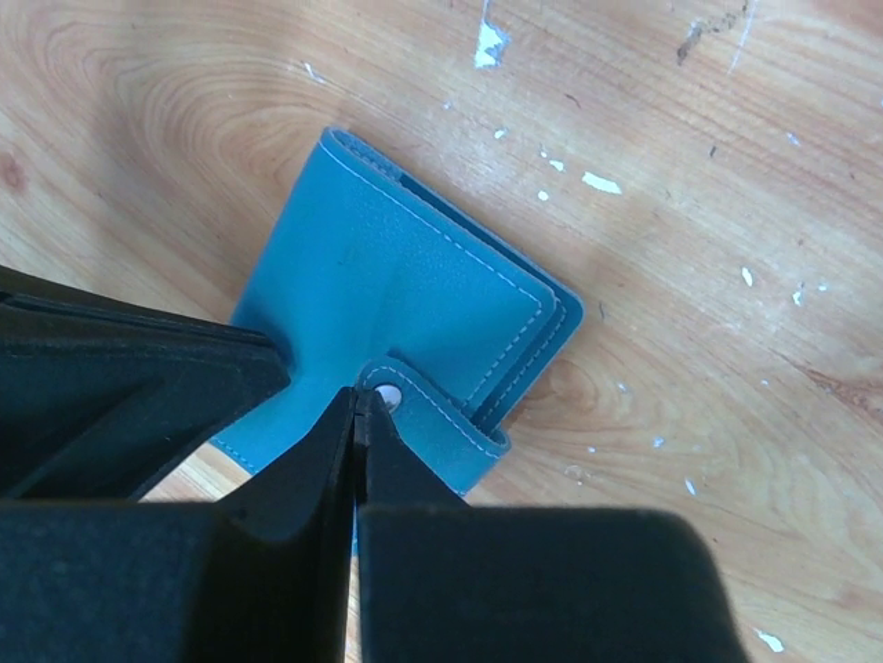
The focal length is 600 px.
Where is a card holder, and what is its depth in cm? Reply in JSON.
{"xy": [392, 297], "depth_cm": 15.2}
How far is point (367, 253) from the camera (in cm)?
15.1
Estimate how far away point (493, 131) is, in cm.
14.3
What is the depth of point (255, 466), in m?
0.190
